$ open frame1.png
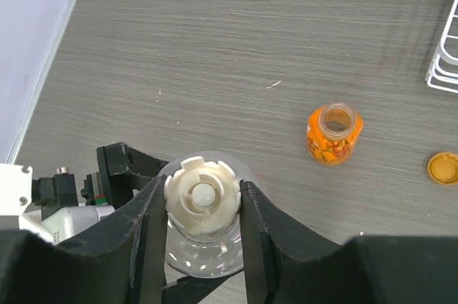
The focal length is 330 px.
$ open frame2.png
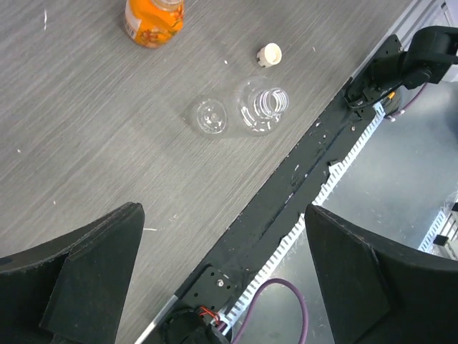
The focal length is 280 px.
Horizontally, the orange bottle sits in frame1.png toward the right.
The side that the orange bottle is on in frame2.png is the left.
